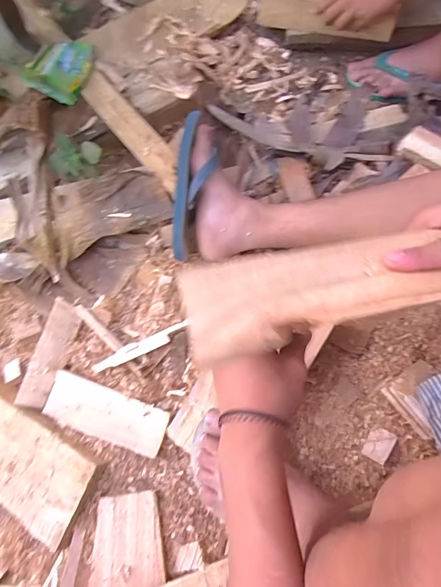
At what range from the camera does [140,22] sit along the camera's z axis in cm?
76.6

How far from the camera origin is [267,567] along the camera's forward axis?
0.753 ft

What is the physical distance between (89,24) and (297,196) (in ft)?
2.466

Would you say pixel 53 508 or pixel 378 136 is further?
pixel 378 136

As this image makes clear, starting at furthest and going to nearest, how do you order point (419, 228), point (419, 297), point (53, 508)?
point (53, 508), point (419, 228), point (419, 297)

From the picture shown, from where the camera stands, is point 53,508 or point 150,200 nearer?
point 53,508

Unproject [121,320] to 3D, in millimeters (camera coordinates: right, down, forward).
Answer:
(-171, 45, 620)

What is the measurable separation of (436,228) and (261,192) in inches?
14.81

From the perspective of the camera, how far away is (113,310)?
62.8 centimetres

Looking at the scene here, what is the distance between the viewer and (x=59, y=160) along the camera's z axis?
2.217ft

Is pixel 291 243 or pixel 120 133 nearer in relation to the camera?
pixel 291 243

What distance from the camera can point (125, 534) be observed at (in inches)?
19.34

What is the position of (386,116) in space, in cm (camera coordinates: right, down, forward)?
(28.2, -30.1, 61.3)

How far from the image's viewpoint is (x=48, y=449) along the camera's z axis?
534 mm

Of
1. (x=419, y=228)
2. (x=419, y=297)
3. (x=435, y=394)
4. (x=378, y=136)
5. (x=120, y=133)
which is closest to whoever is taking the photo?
(x=419, y=297)

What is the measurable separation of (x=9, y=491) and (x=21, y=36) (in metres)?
0.891

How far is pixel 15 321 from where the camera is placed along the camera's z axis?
675mm

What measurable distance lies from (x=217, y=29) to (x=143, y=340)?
669 mm

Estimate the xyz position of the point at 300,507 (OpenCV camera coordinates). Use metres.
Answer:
(0.073, 0.196, 0.342)

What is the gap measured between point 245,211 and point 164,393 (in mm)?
300

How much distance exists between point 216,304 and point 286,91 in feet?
2.192

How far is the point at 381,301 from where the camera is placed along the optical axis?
257mm

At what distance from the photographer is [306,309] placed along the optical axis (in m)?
0.255
